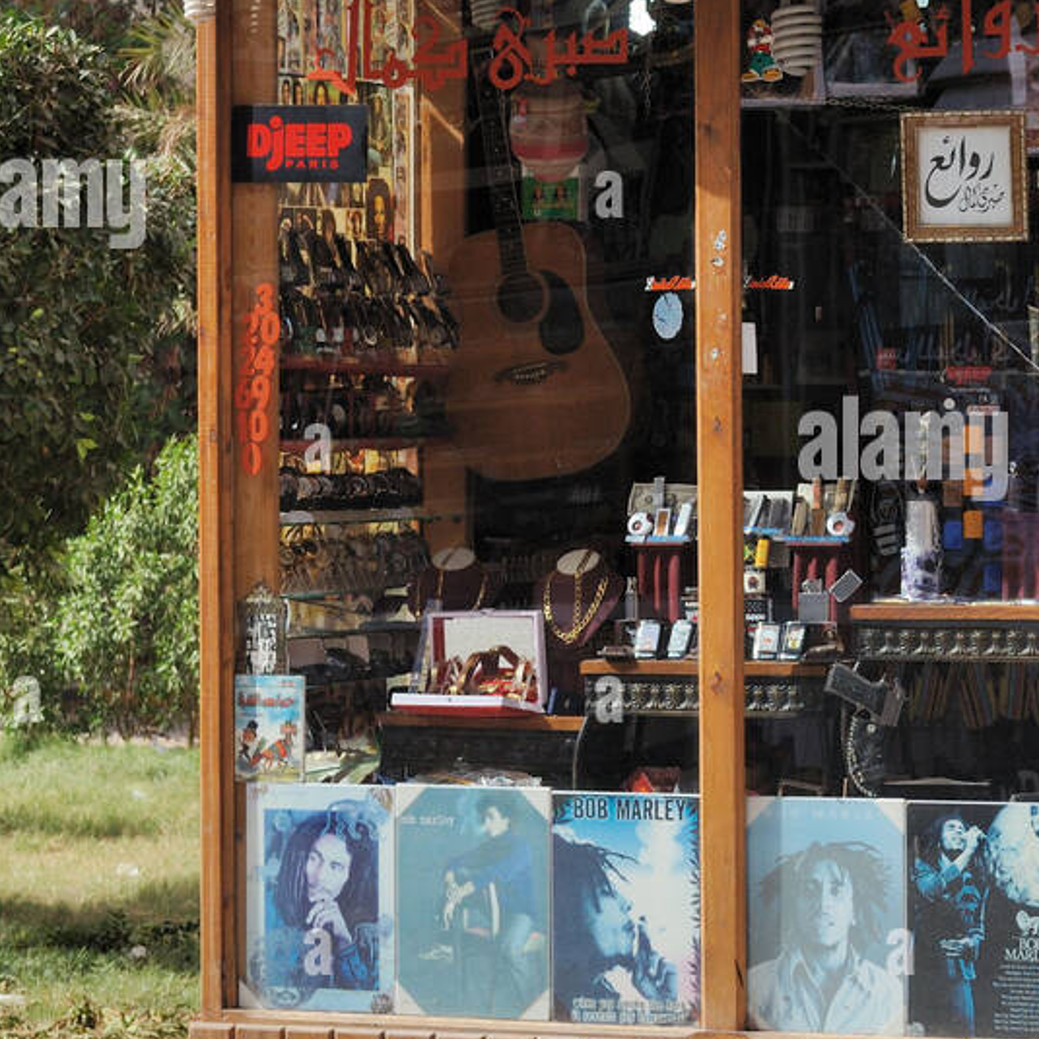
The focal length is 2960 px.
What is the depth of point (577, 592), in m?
7.393
